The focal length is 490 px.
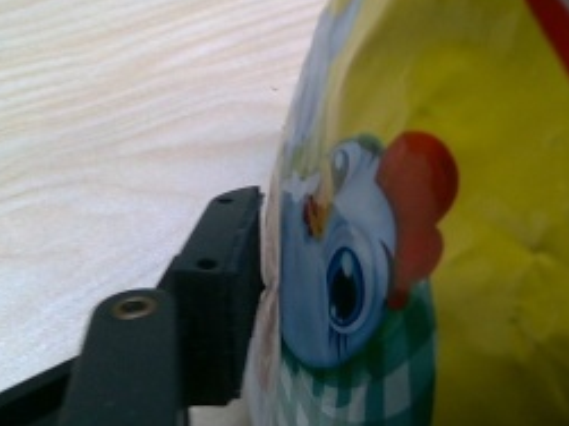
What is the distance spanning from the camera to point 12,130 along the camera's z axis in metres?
0.163

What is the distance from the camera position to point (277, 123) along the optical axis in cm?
18.5

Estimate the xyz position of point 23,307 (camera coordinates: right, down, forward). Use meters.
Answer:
(-0.067, 0.025, 0.132)

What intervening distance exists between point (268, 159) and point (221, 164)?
0.66 inches

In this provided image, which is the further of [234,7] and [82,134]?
[234,7]

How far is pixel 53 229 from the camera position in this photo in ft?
0.479

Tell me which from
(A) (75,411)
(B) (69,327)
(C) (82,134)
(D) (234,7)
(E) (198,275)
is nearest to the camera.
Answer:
(A) (75,411)

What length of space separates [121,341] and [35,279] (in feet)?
0.258

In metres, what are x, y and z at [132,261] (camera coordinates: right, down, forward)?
(-0.043, 0.014, 0.144)

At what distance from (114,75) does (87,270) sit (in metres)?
0.079

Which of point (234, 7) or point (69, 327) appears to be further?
point (234, 7)

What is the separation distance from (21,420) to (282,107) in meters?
0.143

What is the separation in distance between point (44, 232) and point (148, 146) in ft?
0.142

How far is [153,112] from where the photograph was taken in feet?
0.582

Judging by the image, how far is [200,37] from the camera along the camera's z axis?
0.204m

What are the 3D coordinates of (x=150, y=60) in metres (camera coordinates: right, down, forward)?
(-0.050, -0.058, 0.192)

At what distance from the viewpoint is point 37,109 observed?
16.9cm

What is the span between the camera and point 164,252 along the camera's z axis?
14.8 centimetres

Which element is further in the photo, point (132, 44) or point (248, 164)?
point (132, 44)

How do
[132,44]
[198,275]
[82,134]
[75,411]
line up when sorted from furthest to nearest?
[132,44] > [82,134] > [198,275] > [75,411]

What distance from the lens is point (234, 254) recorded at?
3.55 inches

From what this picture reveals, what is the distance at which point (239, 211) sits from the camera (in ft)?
0.343
